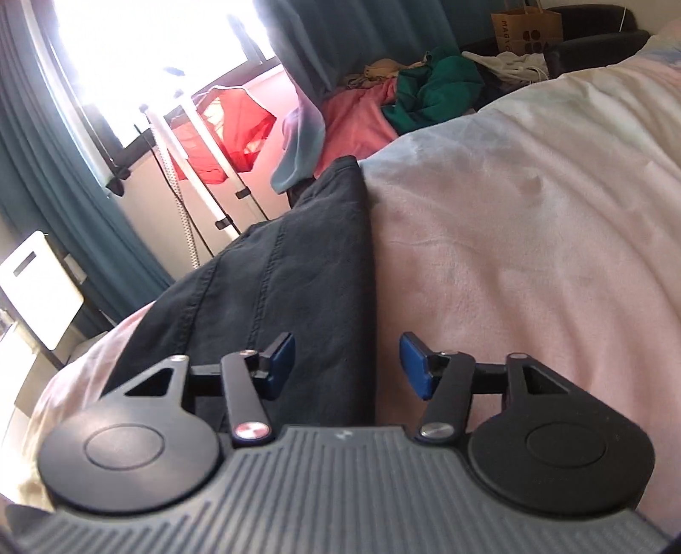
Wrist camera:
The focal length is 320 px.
Which object lies further away from the lens, the bed at x=532, y=222 or the red garment at x=226, y=128? Answer in a sentence.
Ranking the bed at x=532, y=222 and the red garment at x=226, y=128 by depth, the farther comes out as the red garment.
In this image, is pixel x=243, y=78 over 300 centimeters away from the camera? Yes or no?
no
How far back from the lens is pixel x=218, y=290? Answer in a sentence.
The camera sees pixel x=218, y=290 at a depth of 29.1 centimeters.
Which one is deeper in the image, pixel x=275, y=77 or pixel x=125, y=249? Answer in a sentence.
Of pixel x=125, y=249 and pixel x=275, y=77, the camera is farther from pixel x=125, y=249.
Tell me the distance between pixel x=509, y=200 and the bed at x=532, y=222. Answer in a sentence.
From pixel x=509, y=200 to the bed at x=532, y=222 it is 2.9 centimeters.
Pixel x=371, y=481 nearer to the lens than pixel x=276, y=36? Yes or no?
yes
How far is pixel x=509, y=200 from where the picture was taken? Answer in a sentence.
Seen from the camera, pixel x=509, y=200 lies at a depth of 21.6 centimeters.
